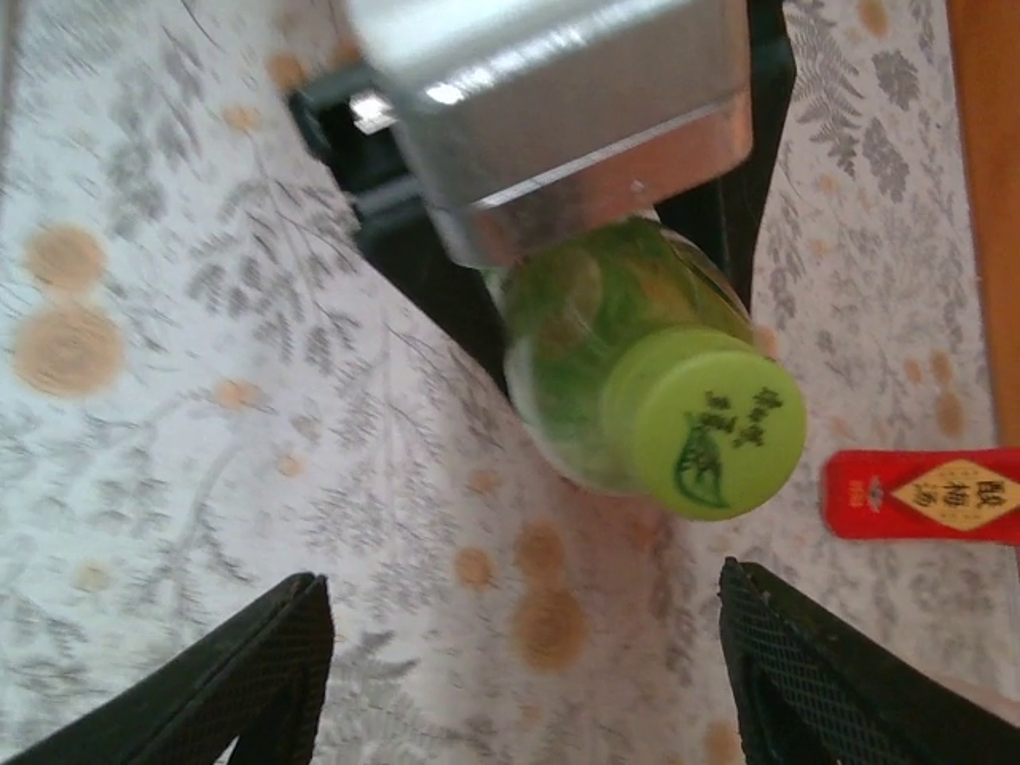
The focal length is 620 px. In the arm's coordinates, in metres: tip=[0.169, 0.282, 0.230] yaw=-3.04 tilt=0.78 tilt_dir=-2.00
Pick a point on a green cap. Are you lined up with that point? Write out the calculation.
Green cap: at (706, 418)
Going straight down, the gripper lands at: (314, 535)
Error right in the image ≈ 0.023 m
Error up in the image ≈ 0.027 m
Image right, in the arm's axes = (cos(yaw), sin(yaw)) = (cos(-3.04), sin(-3.04)) = (-0.995, -0.101)
Image up, in the arm's axes = (-sin(yaw), cos(yaw)) = (0.101, -0.995)
Move = error right · image right + error up · image up = 0.023 · (-0.995, -0.101) + 0.027 · (0.101, -0.995) = (-0.020, -0.029) m
New position = tip + move = (0.169, 0.282) + (-0.020, -0.029) = (0.149, 0.253) m
Length of the move = √((-0.020)² + (-0.029)²) = 0.035 m
Lined up (within 0.02 m)? 0.035 ≥ 0.02, so no
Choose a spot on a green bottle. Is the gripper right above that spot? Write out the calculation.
Green bottle: at (646, 394)
Going straight down, the gripper lands at: (314, 535)
Error right in the image ≈ 0.014 m
Error up in the image ≈ 0.031 m
Image right, in the arm's axes = (cos(yaw), sin(yaw)) = (cos(-3.04), sin(-3.04)) = (-0.995, -0.101)
Image up, in the arm's axes = (-sin(yaw), cos(yaw)) = (0.101, -0.995)
Move = error right · image right + error up · image up = 0.014 · (-0.995, -0.101) + 0.031 · (0.101, -0.995) = (-0.011, -0.032) m
New position = tip + move = (0.169, 0.282) + (-0.011, -0.032) = (0.158, 0.250) m
Length of the move = √((-0.011)² + (-0.032)²) = 0.034 m
Lined up (within 0.02 m)? 0.034 ≥ 0.02, so no
